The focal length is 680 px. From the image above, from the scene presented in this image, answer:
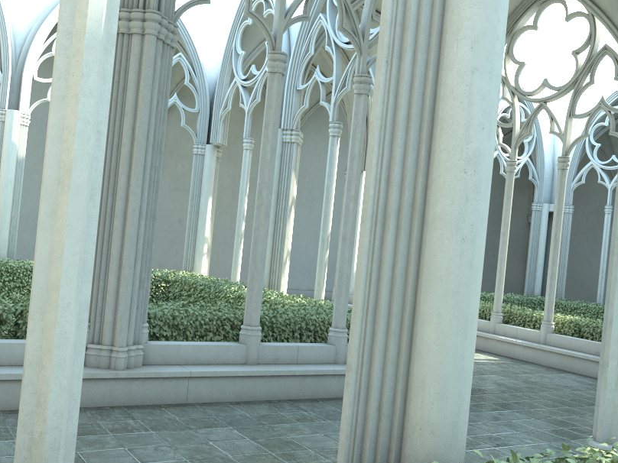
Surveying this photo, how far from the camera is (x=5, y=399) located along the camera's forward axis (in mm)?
6205

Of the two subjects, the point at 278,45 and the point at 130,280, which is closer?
the point at 130,280

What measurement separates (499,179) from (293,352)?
22108mm

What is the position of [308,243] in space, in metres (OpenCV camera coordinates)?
(-0.02, 0.41, 23.48)

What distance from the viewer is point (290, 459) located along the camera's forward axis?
18.7 feet

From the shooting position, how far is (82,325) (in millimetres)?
2405

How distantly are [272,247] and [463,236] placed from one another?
10436 mm

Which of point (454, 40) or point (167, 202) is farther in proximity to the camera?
point (167, 202)

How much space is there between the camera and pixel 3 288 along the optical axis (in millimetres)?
13442

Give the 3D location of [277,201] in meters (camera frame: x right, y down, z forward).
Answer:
(-0.63, -0.59, 13.35)

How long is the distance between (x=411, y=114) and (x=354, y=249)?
15.9 metres

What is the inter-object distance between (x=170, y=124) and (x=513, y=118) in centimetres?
1044

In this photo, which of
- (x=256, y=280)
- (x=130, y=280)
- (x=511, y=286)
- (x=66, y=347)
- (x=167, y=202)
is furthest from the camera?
(x=511, y=286)

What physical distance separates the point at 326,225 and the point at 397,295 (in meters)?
9.03

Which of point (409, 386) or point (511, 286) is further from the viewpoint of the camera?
point (511, 286)

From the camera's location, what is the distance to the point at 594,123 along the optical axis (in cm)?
2277

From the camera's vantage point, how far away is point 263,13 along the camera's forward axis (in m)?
15.9

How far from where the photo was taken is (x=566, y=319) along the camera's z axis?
13.6m

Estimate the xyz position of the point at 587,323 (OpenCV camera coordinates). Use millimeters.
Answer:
(5370, 1780, 13291)

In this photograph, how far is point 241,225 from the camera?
1486cm

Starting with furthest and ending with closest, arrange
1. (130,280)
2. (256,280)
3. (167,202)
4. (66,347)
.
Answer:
(167,202)
(256,280)
(130,280)
(66,347)

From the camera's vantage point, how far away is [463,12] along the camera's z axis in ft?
9.91

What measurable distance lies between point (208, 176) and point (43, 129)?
554cm
